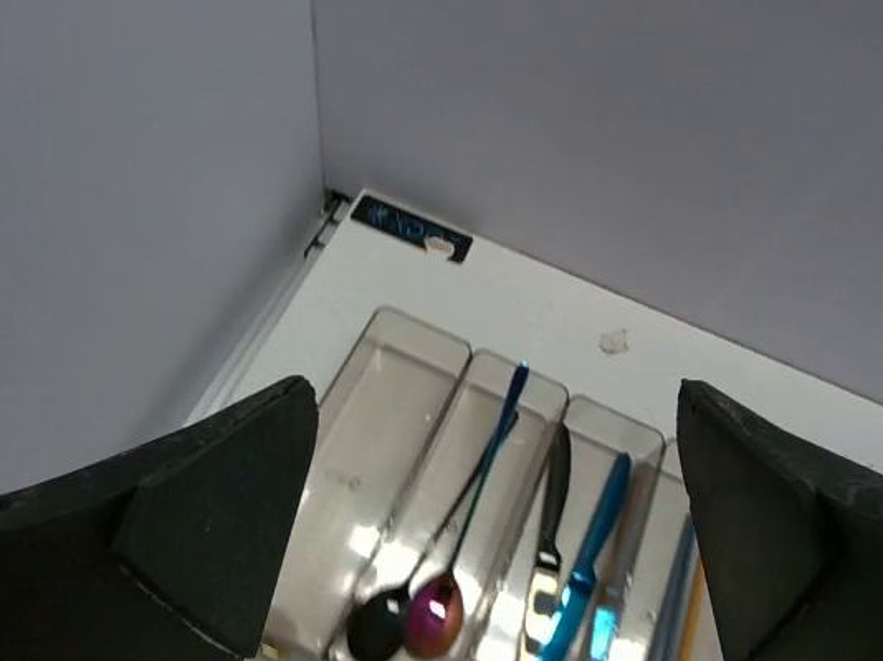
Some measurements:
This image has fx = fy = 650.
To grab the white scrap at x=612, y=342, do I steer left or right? Right.
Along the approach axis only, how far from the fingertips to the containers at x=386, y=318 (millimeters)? 263 millimeters.
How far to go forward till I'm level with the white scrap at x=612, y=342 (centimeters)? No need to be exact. 27 centimeters.
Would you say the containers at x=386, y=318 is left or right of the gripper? Left.
